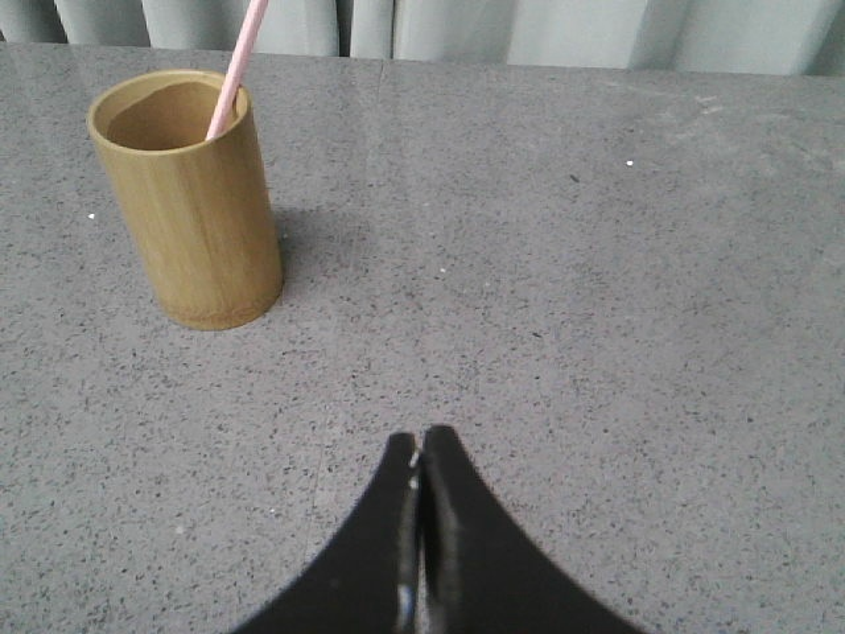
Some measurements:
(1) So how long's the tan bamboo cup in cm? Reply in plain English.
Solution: Measured along its longest side, the tan bamboo cup is about 14.8cm.
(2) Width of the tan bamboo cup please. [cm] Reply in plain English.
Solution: To grasp the tan bamboo cup, the gripper must open about 7.6cm.
